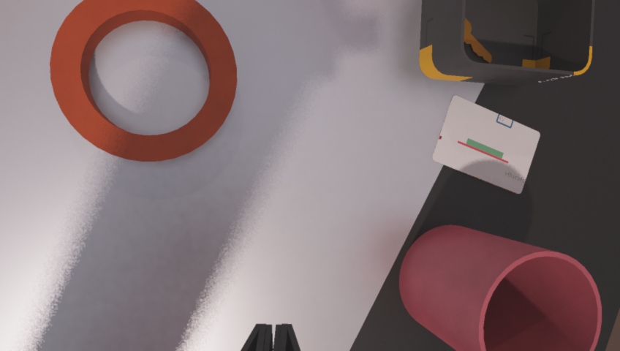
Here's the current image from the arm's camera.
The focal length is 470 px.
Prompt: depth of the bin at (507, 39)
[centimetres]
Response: 37.6 centimetres

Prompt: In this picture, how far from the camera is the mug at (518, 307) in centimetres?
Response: 35.1 centimetres

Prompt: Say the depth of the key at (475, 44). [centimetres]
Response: 36.5 centimetres

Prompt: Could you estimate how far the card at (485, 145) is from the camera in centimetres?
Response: 37.8 centimetres

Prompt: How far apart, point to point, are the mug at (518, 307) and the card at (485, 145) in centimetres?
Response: 12.5 centimetres

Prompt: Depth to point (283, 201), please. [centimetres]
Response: 34.0 centimetres

